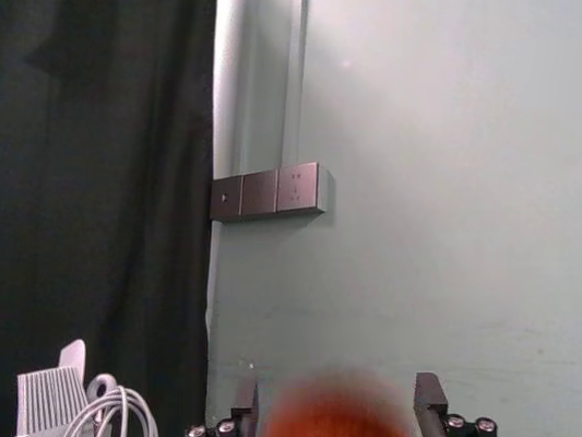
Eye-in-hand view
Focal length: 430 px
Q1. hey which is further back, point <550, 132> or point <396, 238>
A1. Point <396, 238>

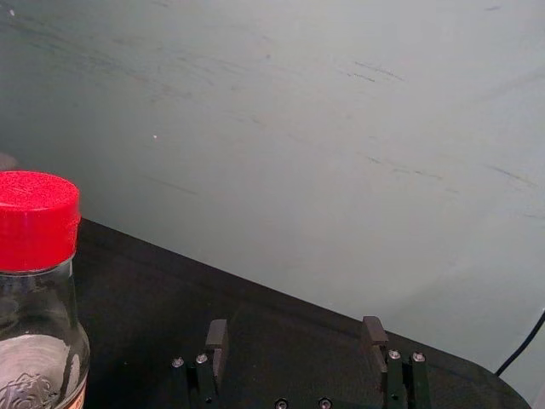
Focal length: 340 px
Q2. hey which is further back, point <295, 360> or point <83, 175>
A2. Point <83, 175>

